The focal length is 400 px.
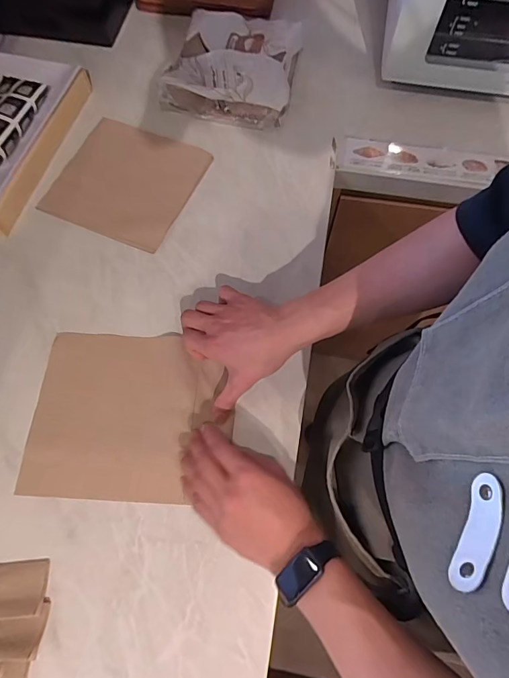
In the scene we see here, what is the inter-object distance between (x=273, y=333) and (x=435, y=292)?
0.164m

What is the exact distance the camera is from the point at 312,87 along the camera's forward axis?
69.1 cm

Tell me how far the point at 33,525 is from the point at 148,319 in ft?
0.892

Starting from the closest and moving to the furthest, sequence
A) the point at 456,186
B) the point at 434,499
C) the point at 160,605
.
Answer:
1. the point at 434,499
2. the point at 160,605
3. the point at 456,186

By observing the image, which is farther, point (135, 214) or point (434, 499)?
point (135, 214)

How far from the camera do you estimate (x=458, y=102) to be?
68.6 cm

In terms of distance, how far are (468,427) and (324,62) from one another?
28.25 inches

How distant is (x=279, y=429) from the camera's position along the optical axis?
0.490 meters

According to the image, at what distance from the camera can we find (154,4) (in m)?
0.754

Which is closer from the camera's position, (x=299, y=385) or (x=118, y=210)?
(x=299, y=385)

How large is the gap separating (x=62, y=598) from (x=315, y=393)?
1094 mm

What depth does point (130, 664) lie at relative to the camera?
1.316 feet

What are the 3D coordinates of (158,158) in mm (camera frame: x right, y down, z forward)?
(-151, -283, 632)

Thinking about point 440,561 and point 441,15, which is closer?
point 440,561

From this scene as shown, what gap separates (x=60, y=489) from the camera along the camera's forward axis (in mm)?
461

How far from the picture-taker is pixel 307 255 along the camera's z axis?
58.4 centimetres

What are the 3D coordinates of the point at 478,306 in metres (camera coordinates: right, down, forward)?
(0.151, -0.022, 0.272)

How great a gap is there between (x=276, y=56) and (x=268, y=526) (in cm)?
70.9

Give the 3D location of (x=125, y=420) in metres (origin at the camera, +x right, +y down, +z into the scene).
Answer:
(-0.158, 0.100, 0.492)

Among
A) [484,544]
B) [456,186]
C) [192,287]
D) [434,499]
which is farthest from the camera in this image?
[456,186]

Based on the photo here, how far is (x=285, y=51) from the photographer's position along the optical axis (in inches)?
26.23

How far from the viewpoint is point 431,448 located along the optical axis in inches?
10.88

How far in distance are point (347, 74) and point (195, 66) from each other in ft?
0.855
